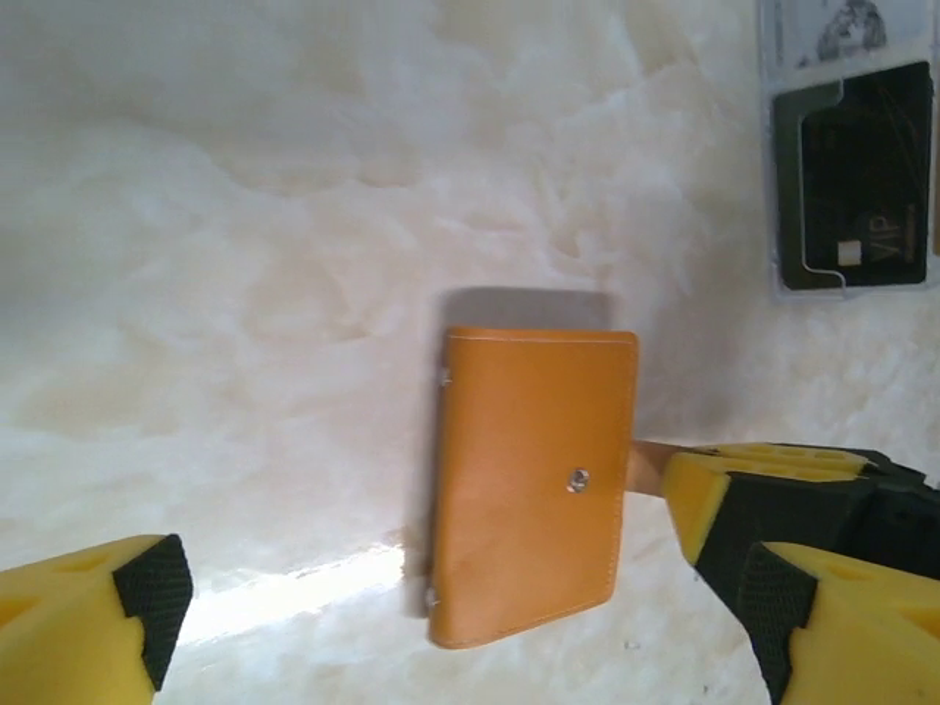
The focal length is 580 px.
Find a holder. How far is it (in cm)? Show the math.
Position in the image: (536, 485)
Opposite edges: (523, 631), (541, 330)
Span in the image = sqrt((541 - 523)^2 + (631 - 330)^2) = 302 px
Real span ≈ 10.5 cm
Distance = focal length * real span / span in the image = 580 * 10.5 / 302 = 20.2 cm
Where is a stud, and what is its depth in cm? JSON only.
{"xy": [579, 478], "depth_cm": 20.3}
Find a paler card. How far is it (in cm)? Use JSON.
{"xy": [845, 30], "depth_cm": 23.3}
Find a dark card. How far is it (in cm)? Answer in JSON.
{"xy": [855, 184], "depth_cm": 24.6}
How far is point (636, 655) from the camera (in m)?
0.267
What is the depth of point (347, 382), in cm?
17.1
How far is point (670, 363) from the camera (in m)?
0.249
